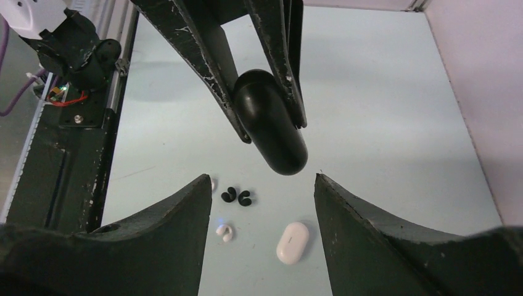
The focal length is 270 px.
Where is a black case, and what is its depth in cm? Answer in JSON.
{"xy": [272, 123], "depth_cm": 12.7}
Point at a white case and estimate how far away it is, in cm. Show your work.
Position in the image: (291, 242)
Edges: (283, 262), (302, 223)
Size in pixels = sqrt((302 - 283)^2 + (262 - 223)^2) = 43 px
Physical size ≈ 6.7 cm
Depth = focal length * physical size / size in pixels = 270 * 6.7 / 43 = 42.1 cm
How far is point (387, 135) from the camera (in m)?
0.53
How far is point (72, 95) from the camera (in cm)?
48.4
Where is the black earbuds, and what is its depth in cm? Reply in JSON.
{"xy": [245, 201], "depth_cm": 44.6}
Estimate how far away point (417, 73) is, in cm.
60.5
